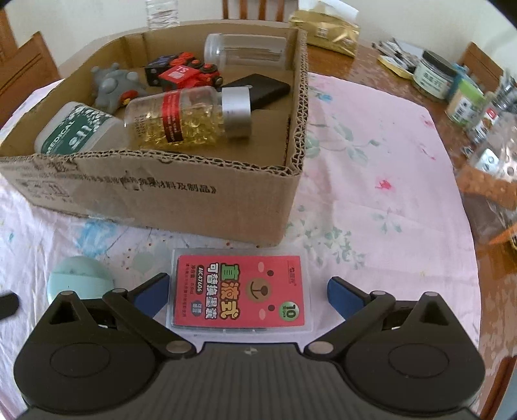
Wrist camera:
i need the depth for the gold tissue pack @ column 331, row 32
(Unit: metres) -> 0.303 m.
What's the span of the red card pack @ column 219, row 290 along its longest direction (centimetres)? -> 8.0 cm.
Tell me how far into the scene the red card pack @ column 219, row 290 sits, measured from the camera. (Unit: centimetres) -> 14.2 cm.
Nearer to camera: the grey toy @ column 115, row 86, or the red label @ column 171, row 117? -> The red label.
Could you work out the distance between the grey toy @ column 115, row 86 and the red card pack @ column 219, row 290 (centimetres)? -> 21.3 cm.
